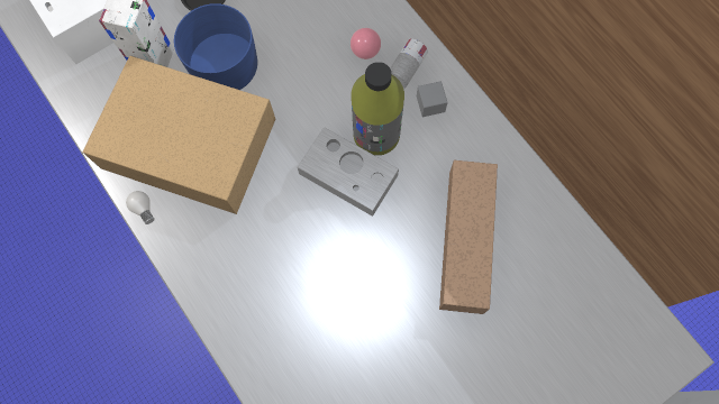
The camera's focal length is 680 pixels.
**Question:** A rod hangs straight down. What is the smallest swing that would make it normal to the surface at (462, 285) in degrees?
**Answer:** 0

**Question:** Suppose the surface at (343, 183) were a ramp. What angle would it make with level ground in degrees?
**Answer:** 0

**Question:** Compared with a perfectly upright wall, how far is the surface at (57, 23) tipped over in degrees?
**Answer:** 90

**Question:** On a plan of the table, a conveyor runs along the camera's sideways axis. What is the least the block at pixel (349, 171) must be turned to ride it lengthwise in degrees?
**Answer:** 31

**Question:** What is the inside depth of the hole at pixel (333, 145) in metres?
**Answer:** 0.012

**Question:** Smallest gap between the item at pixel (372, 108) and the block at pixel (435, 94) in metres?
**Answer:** 0.035

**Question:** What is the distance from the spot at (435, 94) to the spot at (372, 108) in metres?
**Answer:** 0.149

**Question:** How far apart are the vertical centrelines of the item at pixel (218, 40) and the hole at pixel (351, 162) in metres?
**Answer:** 0.242

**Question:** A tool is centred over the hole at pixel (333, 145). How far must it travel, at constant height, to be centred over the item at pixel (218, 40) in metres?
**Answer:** 0.208

